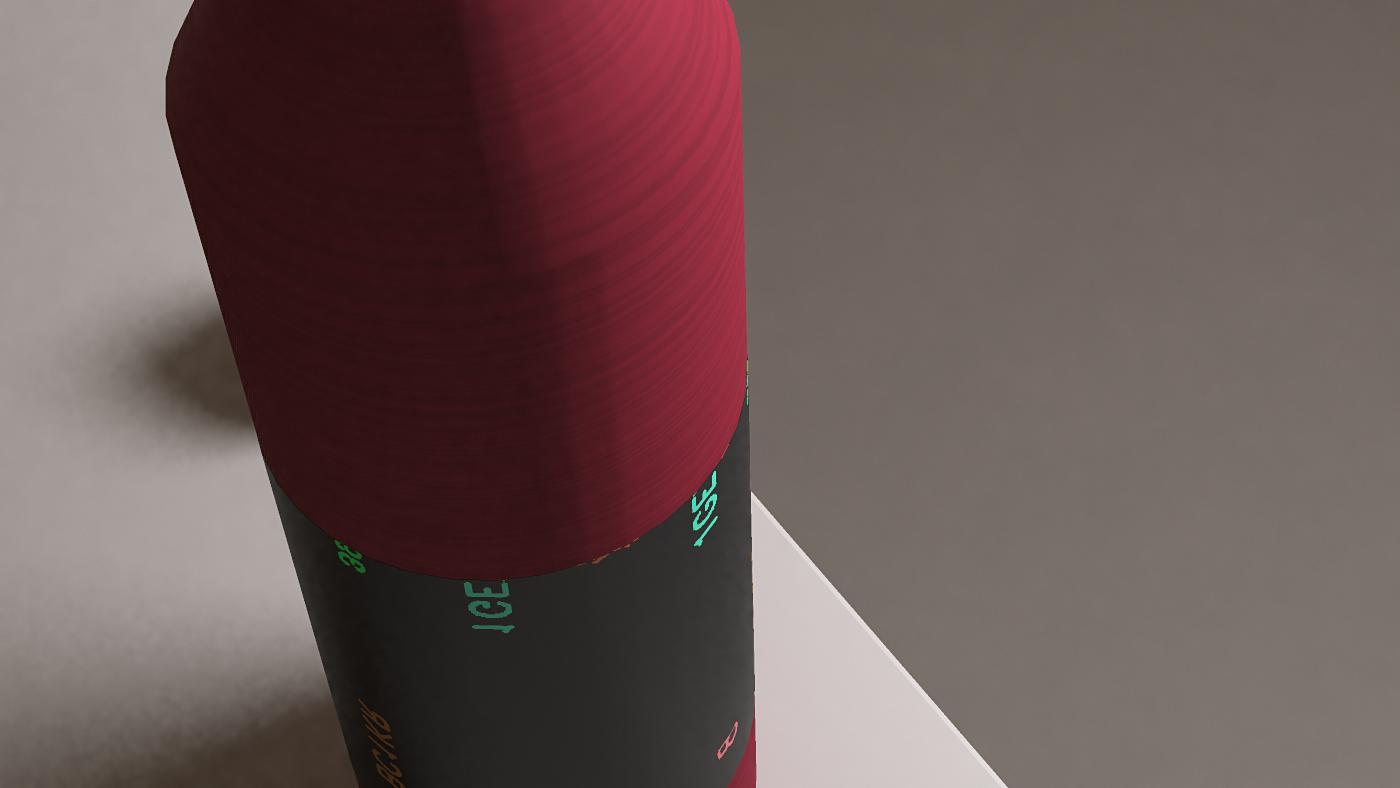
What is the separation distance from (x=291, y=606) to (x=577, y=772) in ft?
0.481

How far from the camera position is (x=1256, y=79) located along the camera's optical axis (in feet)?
5.301

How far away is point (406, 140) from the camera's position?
1.149 feet

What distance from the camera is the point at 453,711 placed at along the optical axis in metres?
0.460

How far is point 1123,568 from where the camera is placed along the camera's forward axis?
1398 mm

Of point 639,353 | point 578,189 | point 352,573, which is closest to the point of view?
point 578,189

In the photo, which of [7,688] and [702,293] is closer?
[702,293]

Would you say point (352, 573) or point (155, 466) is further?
point (155, 466)

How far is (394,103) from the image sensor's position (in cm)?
34.8

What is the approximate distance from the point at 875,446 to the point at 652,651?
3.287 feet

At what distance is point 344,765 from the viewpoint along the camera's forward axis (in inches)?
22.71

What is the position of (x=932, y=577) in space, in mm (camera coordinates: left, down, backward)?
(-129, 102, -1398)

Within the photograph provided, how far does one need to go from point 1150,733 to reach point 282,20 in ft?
3.461

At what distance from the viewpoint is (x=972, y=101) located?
161.1 cm

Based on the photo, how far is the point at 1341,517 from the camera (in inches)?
55.67

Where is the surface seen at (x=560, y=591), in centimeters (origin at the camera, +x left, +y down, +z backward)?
(2.4, 3.3, -42.8)

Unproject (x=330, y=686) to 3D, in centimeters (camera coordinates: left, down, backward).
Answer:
(7.3, 5.8, -50.0)

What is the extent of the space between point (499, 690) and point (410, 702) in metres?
0.021

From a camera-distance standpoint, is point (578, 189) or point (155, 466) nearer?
point (578, 189)

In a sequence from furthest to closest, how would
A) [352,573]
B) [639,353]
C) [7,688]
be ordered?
[7,688] > [352,573] > [639,353]

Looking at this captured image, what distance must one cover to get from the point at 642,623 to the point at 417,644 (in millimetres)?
40

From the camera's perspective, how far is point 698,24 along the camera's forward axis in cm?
37.4
